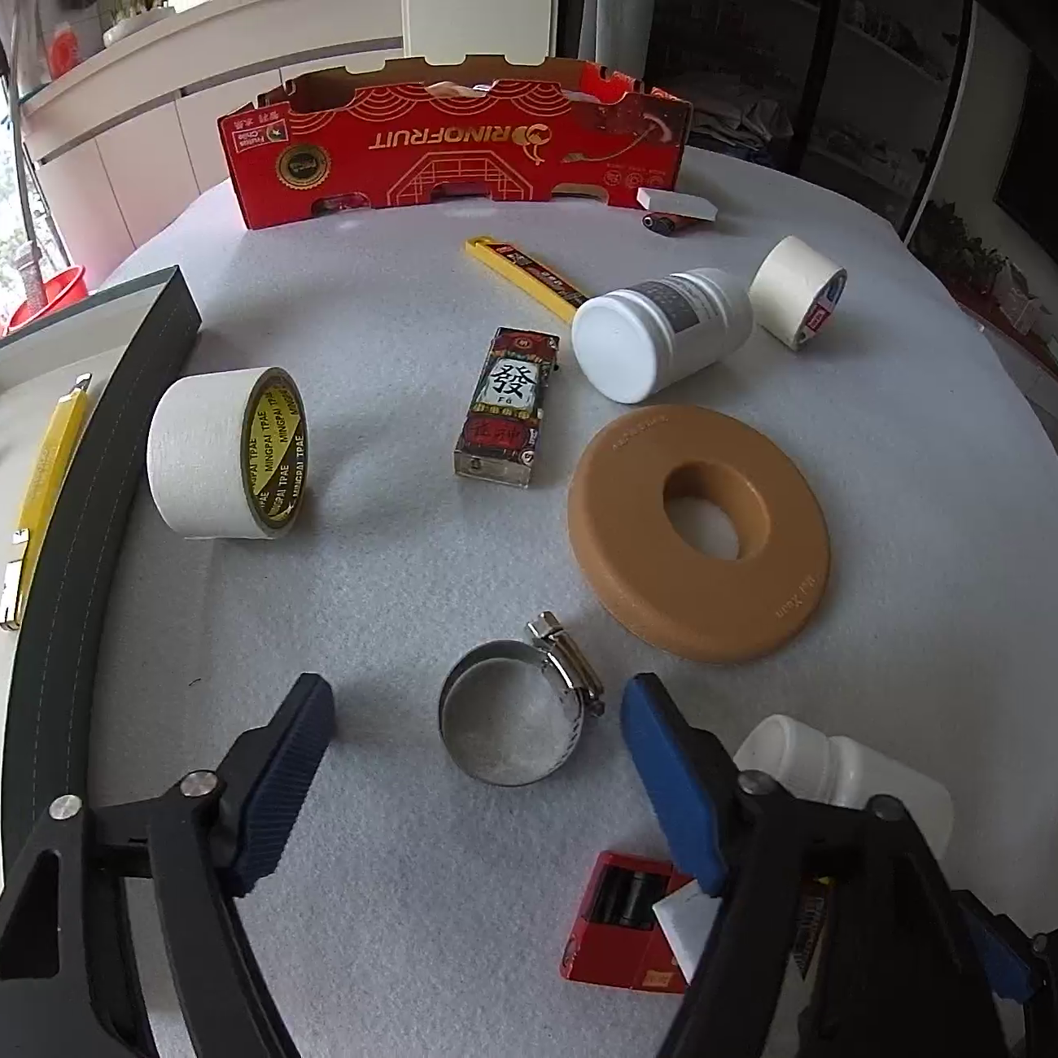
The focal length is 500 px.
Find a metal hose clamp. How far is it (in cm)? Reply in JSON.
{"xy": [550, 652], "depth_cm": 12.0}
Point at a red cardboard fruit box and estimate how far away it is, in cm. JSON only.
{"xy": [405, 133], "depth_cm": 21.6}
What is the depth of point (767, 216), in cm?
29.0
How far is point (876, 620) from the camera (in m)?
0.13
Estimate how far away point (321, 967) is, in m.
0.09
